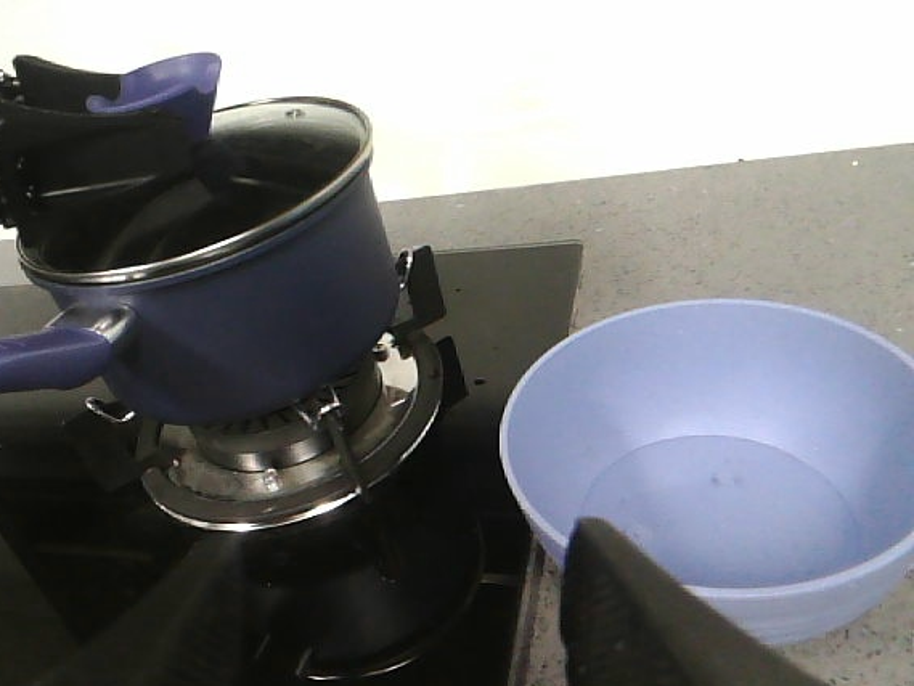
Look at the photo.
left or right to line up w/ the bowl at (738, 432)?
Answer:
Right.
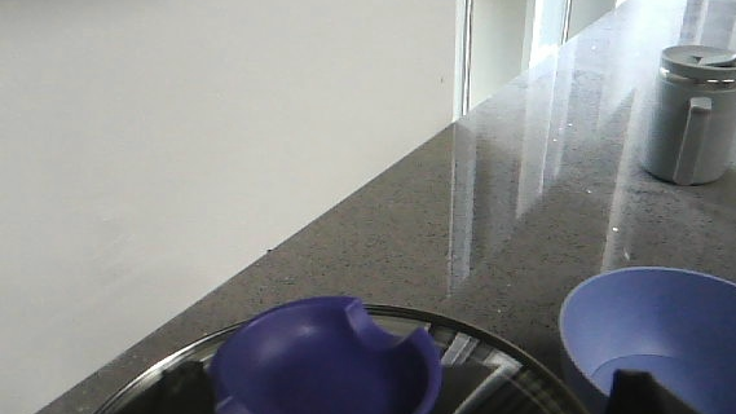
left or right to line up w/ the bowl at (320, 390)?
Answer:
Left.
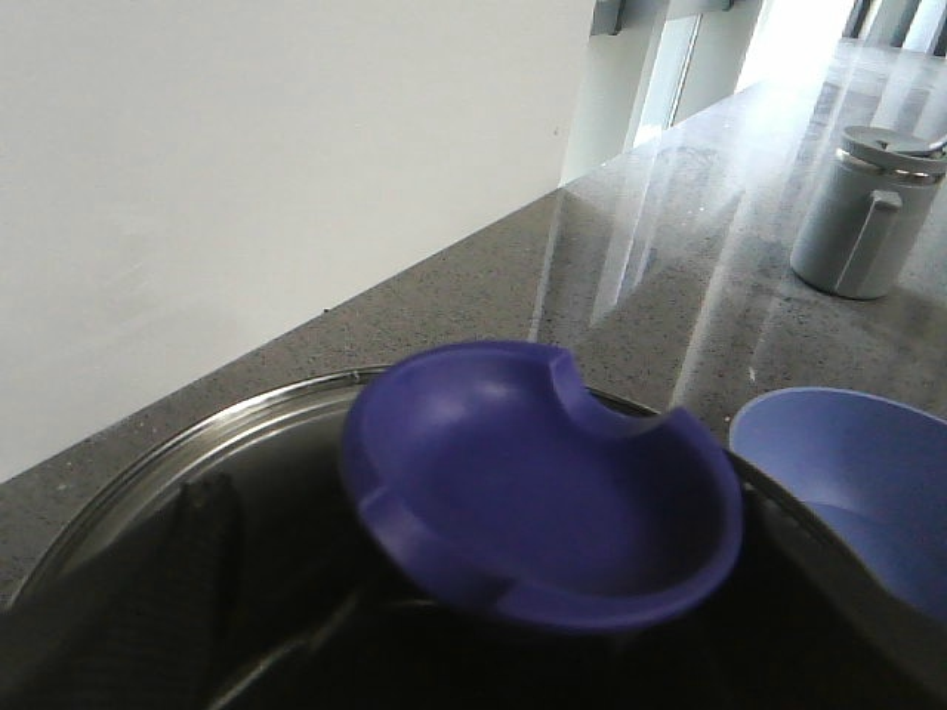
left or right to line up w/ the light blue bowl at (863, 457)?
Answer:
Right.
